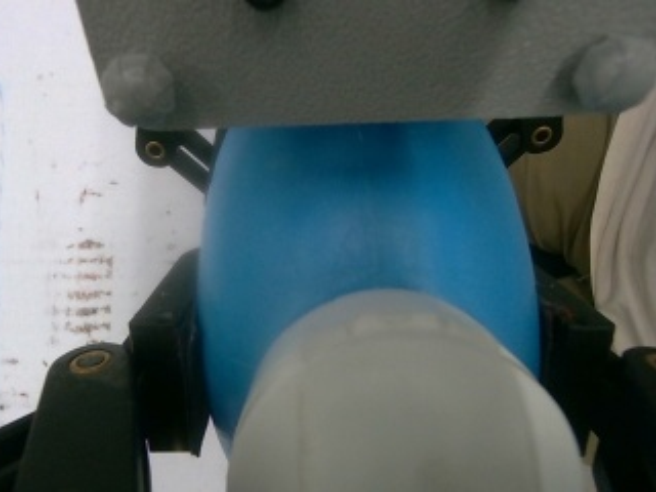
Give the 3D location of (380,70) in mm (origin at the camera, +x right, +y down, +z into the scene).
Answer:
(6, -20, 52)

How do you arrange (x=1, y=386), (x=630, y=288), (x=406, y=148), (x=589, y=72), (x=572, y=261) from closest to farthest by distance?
1. (x=589, y=72)
2. (x=406, y=148)
3. (x=1, y=386)
4. (x=630, y=288)
5. (x=572, y=261)

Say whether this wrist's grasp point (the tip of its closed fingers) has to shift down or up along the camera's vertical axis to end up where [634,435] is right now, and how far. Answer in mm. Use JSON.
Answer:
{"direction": "down", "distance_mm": 19}

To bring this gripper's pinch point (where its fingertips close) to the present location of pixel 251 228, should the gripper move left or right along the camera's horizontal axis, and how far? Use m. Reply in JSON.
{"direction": "left", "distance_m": 0.017}

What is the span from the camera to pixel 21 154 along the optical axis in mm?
289

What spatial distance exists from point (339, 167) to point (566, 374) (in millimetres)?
53

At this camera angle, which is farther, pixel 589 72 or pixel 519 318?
pixel 519 318

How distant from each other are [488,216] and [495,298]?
14 millimetres

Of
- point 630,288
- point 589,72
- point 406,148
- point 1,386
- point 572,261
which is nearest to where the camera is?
point 589,72

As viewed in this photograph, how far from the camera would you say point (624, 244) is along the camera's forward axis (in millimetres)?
411

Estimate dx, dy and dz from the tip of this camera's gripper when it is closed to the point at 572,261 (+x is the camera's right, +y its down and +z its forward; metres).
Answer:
(0.260, 0.009, 0.378)

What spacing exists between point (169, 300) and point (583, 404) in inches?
2.97

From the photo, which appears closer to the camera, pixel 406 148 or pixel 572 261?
pixel 406 148

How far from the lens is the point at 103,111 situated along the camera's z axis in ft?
0.959

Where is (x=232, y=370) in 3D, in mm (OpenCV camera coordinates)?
(-16, 21, 74)

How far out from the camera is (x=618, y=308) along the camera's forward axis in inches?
16.36

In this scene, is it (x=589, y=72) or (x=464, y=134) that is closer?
(x=589, y=72)

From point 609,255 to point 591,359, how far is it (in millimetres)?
408

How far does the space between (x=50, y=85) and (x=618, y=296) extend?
19.40 inches

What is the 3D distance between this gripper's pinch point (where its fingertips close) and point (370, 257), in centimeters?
4.5

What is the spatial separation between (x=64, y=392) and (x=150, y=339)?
0.58 inches

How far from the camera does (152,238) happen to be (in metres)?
0.295

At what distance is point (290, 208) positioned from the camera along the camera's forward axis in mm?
73

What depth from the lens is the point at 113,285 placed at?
0.962 ft

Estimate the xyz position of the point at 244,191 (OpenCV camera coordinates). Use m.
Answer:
(-0.015, -0.010, 0.078)

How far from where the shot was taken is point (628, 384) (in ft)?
0.225

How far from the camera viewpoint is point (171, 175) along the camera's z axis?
29.6 cm
